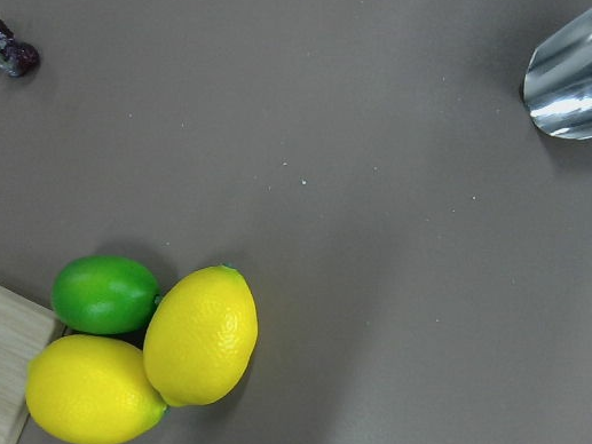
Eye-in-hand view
Query: Would you say the lime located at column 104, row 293 is narrower than 10 centimeters?
1. Yes
2. No
Result: 1
Query: Please say which way the lime must be moved horizontally for it to be centred in this photo.
1. right
2. left
Result: 1
